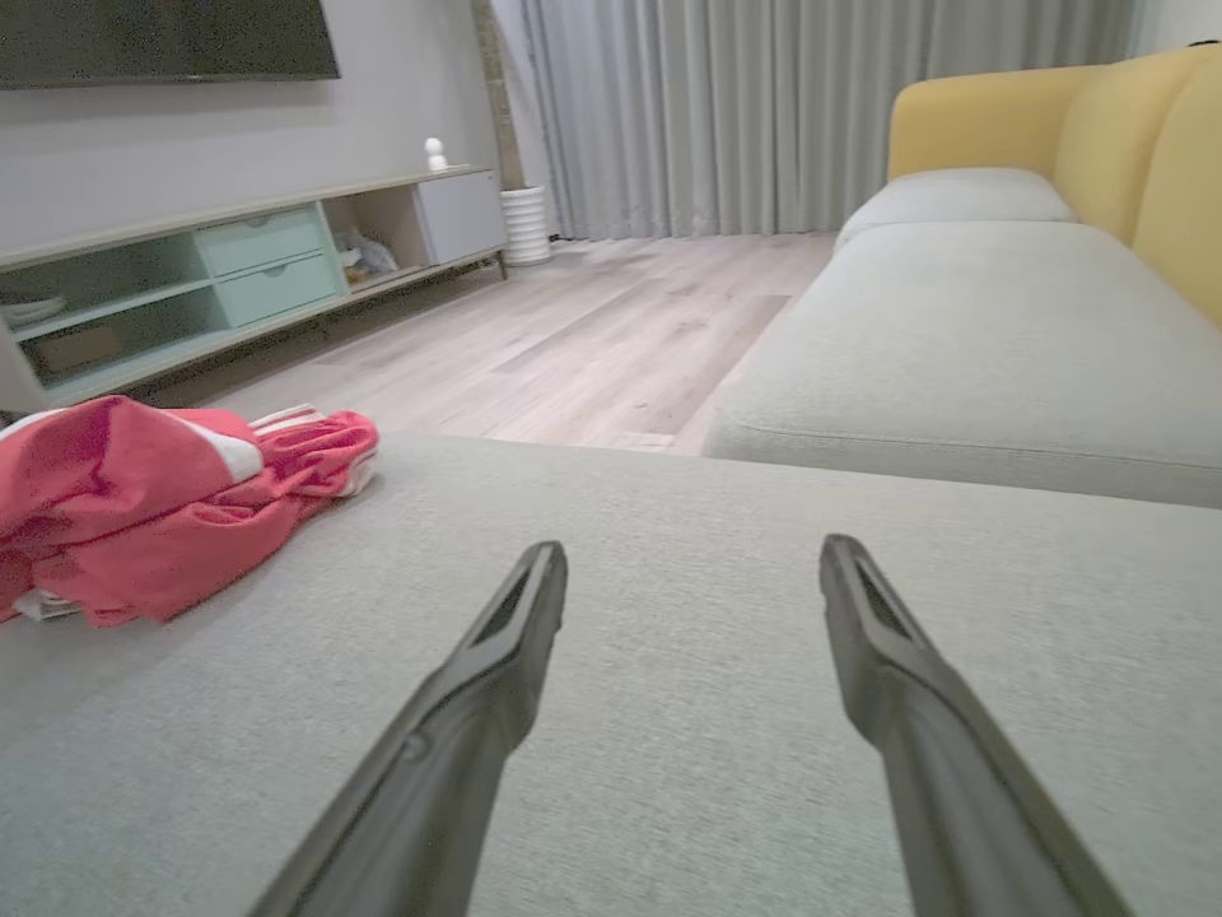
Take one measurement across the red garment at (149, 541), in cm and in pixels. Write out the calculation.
Actual size: about 12.0 cm
Edge pixels: (147, 617), (154, 410)
Size in pixels = sqrt((154 - 147)^2 + (617 - 410)^2) = 207 px
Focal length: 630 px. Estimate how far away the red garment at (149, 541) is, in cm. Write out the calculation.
Depth = focal length * actual size / size in pixels = 630 * 12.0 / 207 = 36.5 cm
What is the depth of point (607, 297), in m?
2.65
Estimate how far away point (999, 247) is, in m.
1.10
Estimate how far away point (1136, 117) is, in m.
1.33
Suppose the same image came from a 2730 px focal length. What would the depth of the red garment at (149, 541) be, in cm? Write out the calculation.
Depth = focal length * actual size / size in pixels = 2730 * 12.0 / 207 = 158.3 cm
